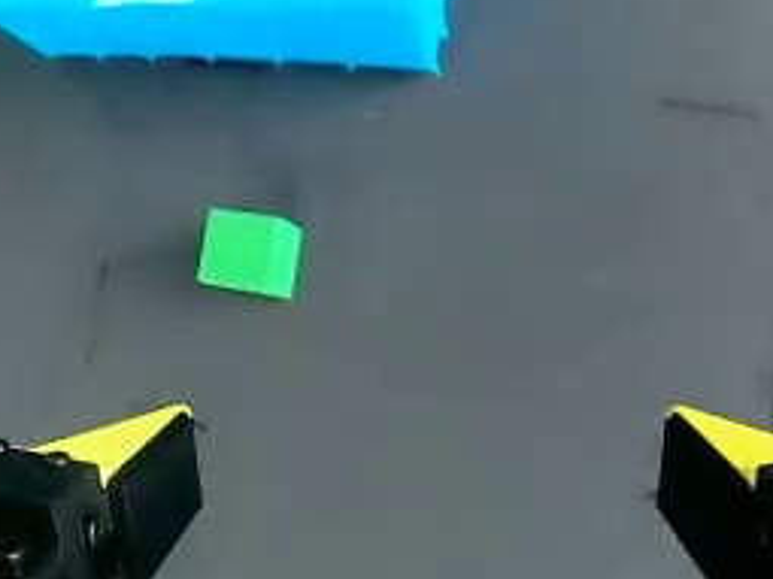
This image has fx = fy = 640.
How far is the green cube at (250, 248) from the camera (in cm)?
24.3
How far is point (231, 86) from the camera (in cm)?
28.1
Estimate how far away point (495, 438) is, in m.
0.240
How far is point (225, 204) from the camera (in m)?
0.271
